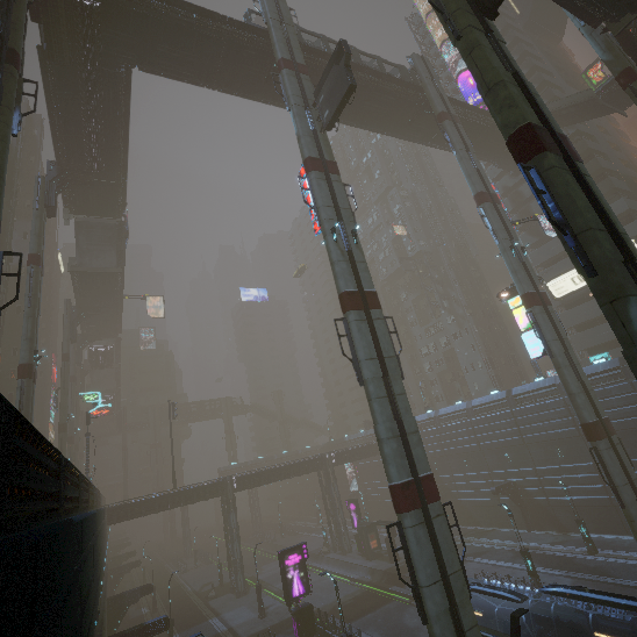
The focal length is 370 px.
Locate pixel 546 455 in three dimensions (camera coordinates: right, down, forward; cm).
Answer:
(2333, 1379, 3884)

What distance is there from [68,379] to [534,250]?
6652 centimetres

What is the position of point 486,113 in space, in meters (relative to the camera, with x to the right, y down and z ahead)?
(18.54, -22.73, 40.02)

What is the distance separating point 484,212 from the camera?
2880 cm

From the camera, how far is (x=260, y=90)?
3084 centimetres

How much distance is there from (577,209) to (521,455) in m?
39.5

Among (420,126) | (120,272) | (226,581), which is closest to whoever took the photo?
(420,126)

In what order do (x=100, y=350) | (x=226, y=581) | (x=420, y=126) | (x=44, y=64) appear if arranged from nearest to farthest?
(x=44, y=64) → (x=420, y=126) → (x=226, y=581) → (x=100, y=350)

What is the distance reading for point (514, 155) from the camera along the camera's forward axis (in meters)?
10.7

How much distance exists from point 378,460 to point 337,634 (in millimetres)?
36275

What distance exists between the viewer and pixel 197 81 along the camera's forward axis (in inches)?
1141

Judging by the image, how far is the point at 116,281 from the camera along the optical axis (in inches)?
1907

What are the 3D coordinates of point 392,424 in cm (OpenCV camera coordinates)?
(330, 469, 1688)

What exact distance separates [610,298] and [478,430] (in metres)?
41.2

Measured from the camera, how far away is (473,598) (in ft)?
67.9

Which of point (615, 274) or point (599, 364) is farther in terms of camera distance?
point (599, 364)

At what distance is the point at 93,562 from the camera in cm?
1266

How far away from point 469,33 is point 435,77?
89.8 ft

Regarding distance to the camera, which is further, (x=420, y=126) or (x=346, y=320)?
(x=420, y=126)

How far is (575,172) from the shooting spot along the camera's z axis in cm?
1014

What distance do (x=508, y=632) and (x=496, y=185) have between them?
53.4 m

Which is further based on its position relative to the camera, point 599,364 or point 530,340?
point 599,364

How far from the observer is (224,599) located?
42.2 m
